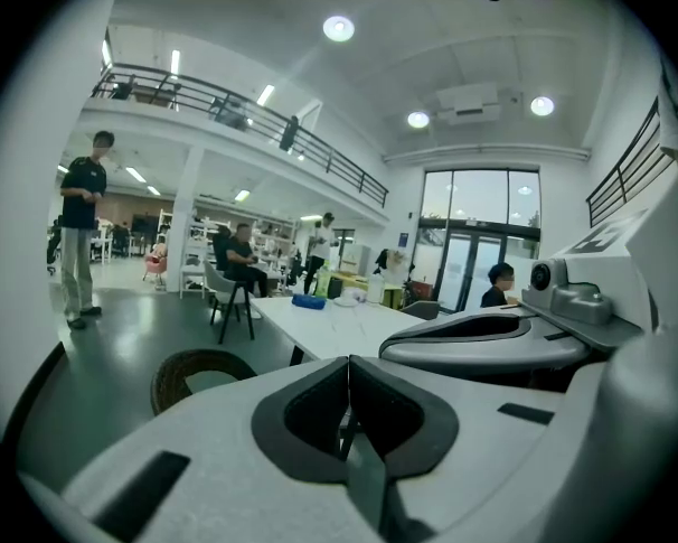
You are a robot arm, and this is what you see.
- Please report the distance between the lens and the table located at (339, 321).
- Roughly 0.66 meters.
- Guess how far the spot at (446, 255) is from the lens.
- That's 4.45 meters.
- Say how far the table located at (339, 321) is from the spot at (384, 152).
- I'd say 6.30 meters.
